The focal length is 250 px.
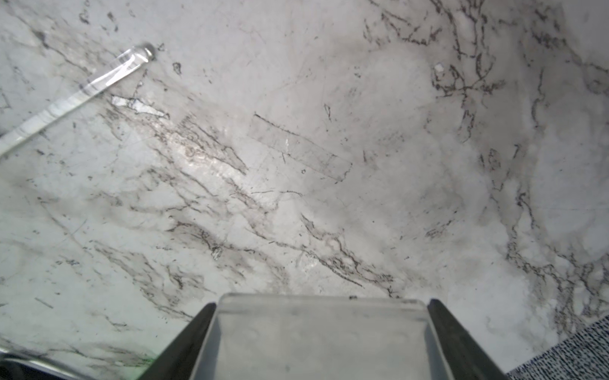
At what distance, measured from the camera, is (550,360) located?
0.269 metres

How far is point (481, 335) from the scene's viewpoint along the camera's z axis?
209 mm

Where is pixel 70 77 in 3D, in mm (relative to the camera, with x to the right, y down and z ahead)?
(-105, -48, 116)

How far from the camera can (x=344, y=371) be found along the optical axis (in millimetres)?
76

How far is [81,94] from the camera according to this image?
119mm

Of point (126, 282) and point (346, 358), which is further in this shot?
point (126, 282)

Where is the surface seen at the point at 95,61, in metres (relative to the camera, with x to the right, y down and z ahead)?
(-0.092, -0.054, 0.113)

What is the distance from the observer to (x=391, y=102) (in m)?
0.124

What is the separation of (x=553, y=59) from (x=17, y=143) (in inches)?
10.46

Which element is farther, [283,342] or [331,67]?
[331,67]

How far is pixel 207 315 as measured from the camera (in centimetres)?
9.1

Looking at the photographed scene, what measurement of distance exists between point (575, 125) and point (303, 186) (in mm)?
154

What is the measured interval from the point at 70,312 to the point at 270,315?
17.5cm

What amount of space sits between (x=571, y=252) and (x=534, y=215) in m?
0.049

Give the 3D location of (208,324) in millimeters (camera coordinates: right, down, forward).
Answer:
(-32, 42, 88)

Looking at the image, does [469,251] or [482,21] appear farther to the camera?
[469,251]

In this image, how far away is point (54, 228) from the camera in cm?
15.1

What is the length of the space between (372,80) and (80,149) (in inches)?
5.84

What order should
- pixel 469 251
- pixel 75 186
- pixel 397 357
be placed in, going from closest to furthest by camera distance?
pixel 397 357 < pixel 75 186 < pixel 469 251

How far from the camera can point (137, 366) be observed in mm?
209

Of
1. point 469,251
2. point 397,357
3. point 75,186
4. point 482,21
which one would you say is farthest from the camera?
point 469,251

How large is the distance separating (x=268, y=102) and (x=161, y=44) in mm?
51

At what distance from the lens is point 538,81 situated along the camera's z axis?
0.120 m
